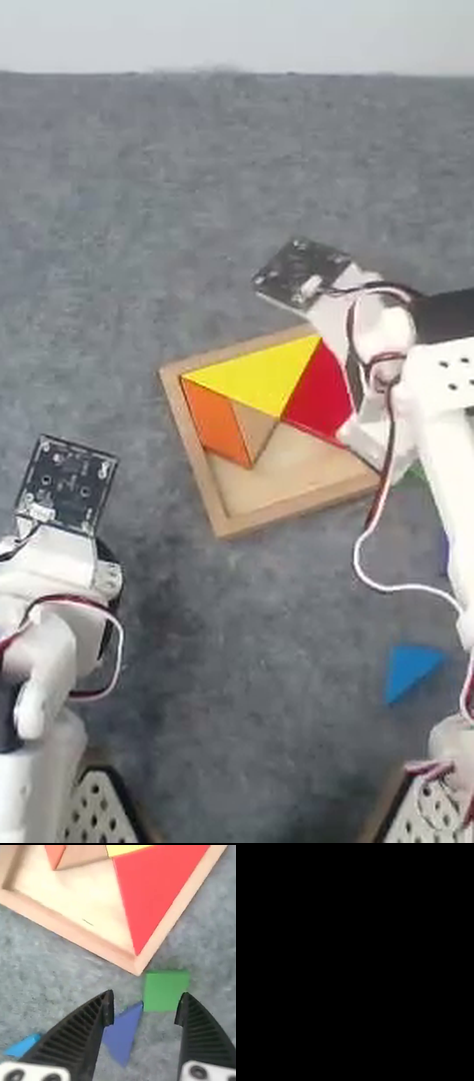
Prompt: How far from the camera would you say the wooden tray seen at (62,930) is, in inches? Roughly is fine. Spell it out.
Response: Six inches.

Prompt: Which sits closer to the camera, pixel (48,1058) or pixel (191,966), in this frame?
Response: Pixel (48,1058).

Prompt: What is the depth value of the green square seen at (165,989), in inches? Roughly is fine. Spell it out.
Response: Seven inches.

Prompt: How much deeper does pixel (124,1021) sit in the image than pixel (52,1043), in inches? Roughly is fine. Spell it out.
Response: Four inches.

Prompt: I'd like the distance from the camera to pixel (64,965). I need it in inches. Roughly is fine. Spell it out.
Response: Seven inches.

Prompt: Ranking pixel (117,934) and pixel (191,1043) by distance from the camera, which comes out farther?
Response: Pixel (117,934).

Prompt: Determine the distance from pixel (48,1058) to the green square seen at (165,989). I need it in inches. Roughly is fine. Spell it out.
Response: Five inches.

